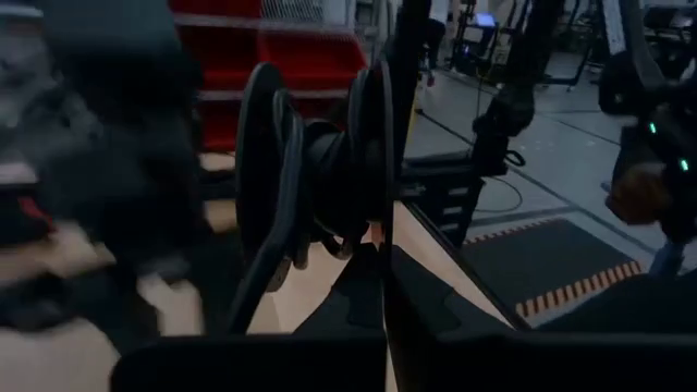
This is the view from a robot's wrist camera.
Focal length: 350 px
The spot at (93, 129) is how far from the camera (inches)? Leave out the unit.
6.4
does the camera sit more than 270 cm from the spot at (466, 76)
Yes
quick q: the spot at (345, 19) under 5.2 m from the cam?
Yes
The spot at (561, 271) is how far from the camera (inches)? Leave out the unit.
66.4
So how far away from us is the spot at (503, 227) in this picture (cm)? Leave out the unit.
199.2
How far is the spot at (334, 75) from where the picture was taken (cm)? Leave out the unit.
187.0
